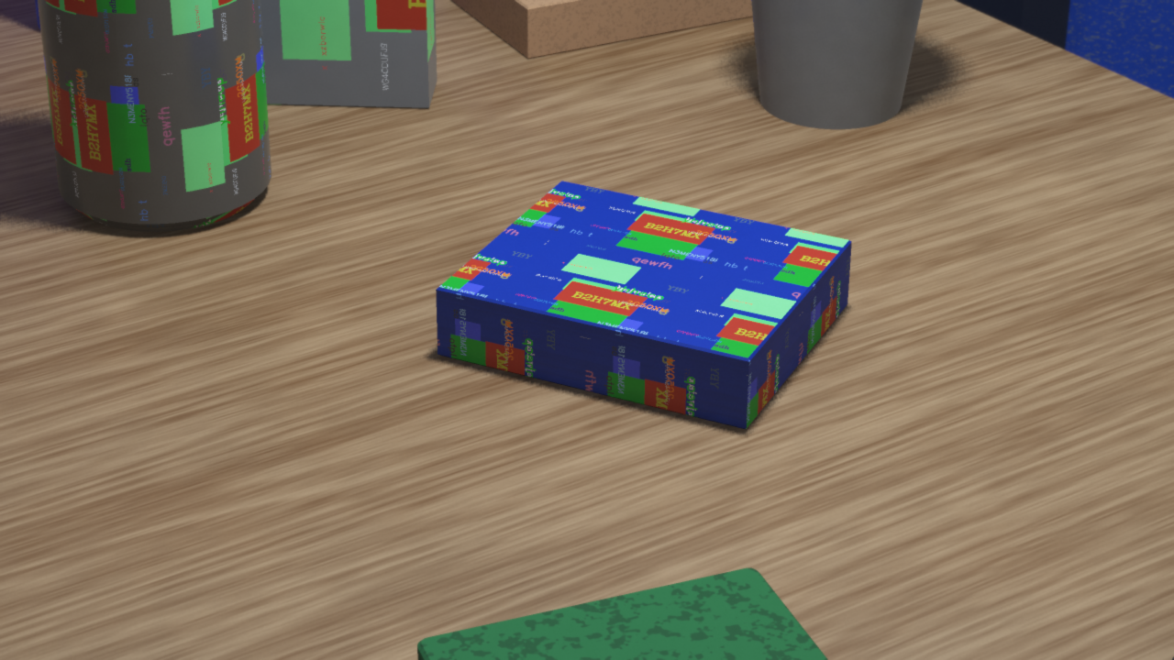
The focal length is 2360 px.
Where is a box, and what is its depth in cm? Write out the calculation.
Position in the image: (646, 302)
Edges: (464, 265), (818, 339)
Apparent span = √((818 - 464)² + (339 - 265)²) = 362 px
Physical span ≈ 12.1 cm
Distance from the camera = focal length · physical span / apparent span = 2360 · 12.1 / 362 = 78.9 cm
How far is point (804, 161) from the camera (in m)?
0.927
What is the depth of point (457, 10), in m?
1.070
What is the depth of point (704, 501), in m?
0.709
